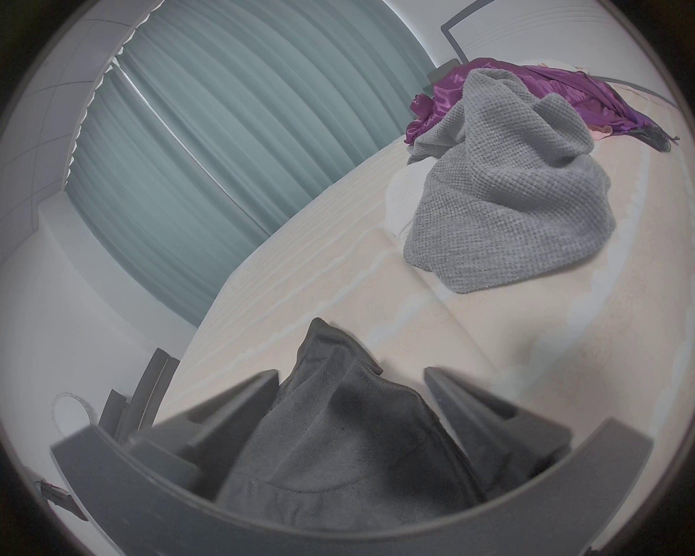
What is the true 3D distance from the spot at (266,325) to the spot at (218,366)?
14.7 cm
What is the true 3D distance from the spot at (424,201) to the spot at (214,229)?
161.4 cm
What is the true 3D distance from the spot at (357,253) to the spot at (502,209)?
17.1 cm
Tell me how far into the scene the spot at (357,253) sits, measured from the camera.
24.1 cm
